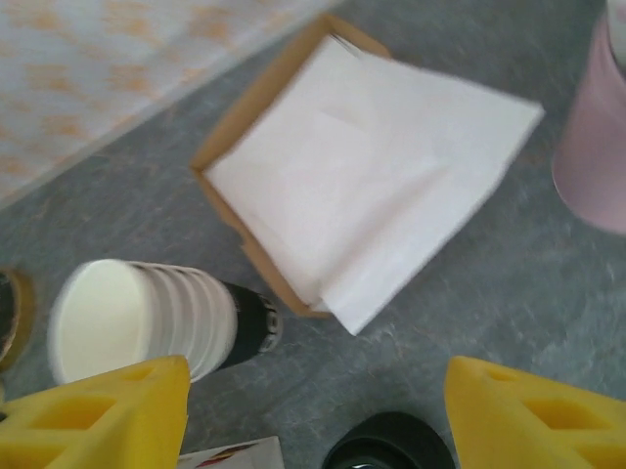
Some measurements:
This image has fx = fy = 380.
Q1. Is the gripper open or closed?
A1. The gripper is open, with its two yellow fingers wide apart.

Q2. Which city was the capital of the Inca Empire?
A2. Cusco

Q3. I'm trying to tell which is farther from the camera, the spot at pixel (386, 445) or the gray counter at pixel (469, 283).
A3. gray counter

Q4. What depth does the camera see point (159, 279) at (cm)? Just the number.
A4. 24.3

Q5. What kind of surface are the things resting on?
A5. They are on a dark gray, mottled surface that looks like a countertop.

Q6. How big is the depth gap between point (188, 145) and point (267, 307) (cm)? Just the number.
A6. 13.6

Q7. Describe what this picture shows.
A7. A yellow two-fingered gripper is held over a gray surface with a shallow cardboard box of white paper, a stack of paper cups lying on its side, a pink container and a round black object.

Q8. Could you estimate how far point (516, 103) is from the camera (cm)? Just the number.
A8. 25.1

